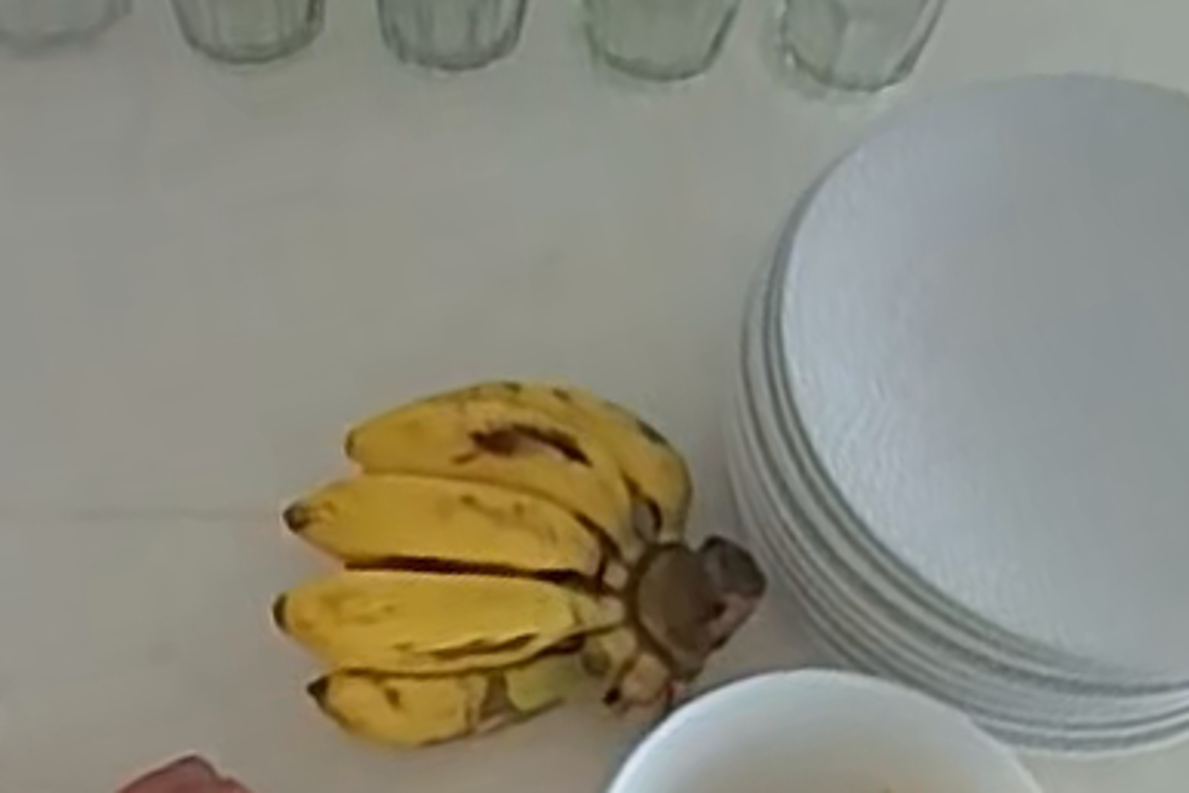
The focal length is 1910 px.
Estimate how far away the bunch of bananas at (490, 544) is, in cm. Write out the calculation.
Edges: (276, 599), (761, 599)
True span ~ 15.3 cm
Span in pixels = 761 - 276 = 485 px
Distance = focal length * true span / span in pixels = 1910 * 15.3 / 485 = 60.3 cm
